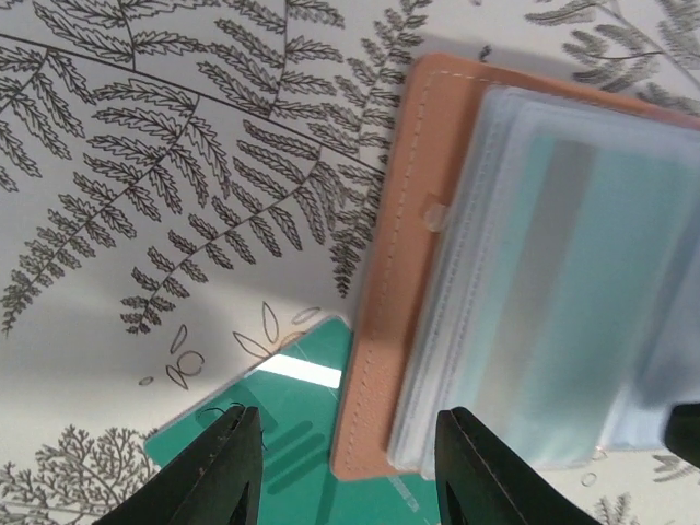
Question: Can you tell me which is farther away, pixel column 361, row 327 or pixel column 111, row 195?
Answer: Pixel column 361, row 327.

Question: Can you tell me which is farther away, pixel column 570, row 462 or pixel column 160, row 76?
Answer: Pixel column 570, row 462.

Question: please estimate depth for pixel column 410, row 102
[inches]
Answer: 3.7 inches.

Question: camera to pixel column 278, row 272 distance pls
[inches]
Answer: 4.0 inches.

